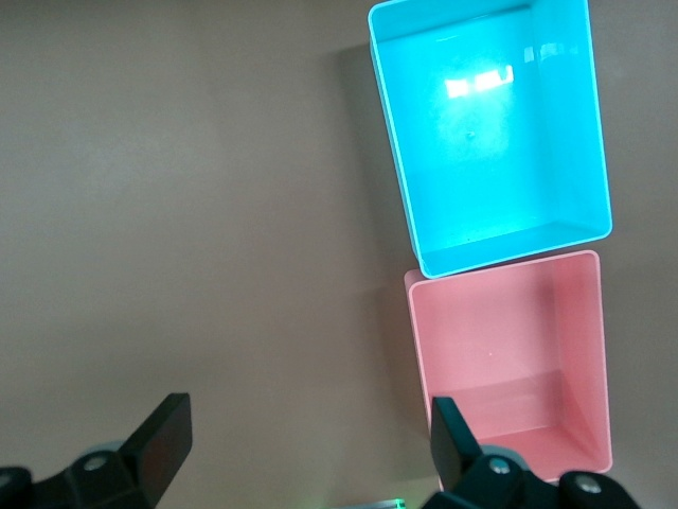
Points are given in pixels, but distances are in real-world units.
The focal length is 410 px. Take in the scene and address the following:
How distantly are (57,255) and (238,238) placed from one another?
0.269m

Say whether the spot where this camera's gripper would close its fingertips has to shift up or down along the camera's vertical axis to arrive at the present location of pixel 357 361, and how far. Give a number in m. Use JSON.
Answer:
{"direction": "down", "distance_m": 0.101}

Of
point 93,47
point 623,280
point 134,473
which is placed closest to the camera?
point 134,473

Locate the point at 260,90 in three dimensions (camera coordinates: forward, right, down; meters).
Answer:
(0.556, -0.111, -0.225)

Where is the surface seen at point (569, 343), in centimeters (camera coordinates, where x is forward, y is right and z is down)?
(60.1, 33.6, 12.8)

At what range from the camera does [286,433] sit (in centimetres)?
65.1

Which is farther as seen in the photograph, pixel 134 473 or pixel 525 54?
pixel 525 54

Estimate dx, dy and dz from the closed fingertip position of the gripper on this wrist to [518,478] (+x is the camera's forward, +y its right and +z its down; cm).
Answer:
(-6.3, 5.5, -0.5)

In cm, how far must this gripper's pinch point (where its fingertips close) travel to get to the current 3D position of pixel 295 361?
47.9

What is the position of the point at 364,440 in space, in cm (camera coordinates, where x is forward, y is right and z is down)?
(65.4, 3.7, 29.5)

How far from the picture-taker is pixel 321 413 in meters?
0.645

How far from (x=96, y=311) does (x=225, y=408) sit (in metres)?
0.244

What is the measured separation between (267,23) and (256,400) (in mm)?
544

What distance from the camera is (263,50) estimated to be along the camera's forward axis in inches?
21.49

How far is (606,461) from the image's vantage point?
563 millimetres

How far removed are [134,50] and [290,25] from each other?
0.699 ft

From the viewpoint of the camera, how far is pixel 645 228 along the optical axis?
592 millimetres

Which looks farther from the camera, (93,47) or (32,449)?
(32,449)

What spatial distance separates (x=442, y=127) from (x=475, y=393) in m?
0.407

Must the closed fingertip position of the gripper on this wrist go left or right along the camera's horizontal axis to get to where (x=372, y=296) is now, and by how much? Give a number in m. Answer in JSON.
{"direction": "right", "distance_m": 0.056}

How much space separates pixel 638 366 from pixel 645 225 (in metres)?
0.221

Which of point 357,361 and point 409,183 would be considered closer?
point 409,183

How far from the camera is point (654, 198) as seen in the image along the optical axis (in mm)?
584

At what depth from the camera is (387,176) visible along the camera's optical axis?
57.8 centimetres

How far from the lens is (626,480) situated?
669 mm

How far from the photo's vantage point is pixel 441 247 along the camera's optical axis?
602 millimetres

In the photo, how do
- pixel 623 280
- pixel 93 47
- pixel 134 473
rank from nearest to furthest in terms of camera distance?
pixel 134 473
pixel 93 47
pixel 623 280
